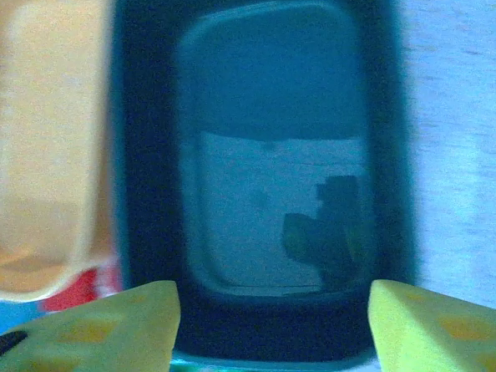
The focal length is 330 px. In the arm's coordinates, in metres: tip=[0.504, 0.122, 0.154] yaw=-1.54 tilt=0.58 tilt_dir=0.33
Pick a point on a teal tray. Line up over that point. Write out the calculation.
Teal tray: at (275, 197)
Spot straight below the gripper: (309, 243)
Error right in the picture ≈ -0.024 m
Error up in the picture ≈ 0.032 m
Picture right, in the arm's axes = (cos(yaw), sin(yaw)) = (cos(-1.54), sin(-1.54)) = (0.031, -1.000)
Picture up, in the arm's axes = (-sin(yaw), cos(yaw)) = (1.000, 0.031)
Move = error right × picture right + error up × picture up = -0.024 × (0.031, -1.000) + 0.032 × (1.000, 0.031) = (0.031, 0.025) m
Target = tip + move = (0.504, 0.122) + (0.031, 0.025) = (0.535, 0.147) m
Length of the move = √(0.031² + 0.025²) = 0.040 m
Lined up to begin with (within 0.02 m)? 0.040 ≥ 0.02, so no
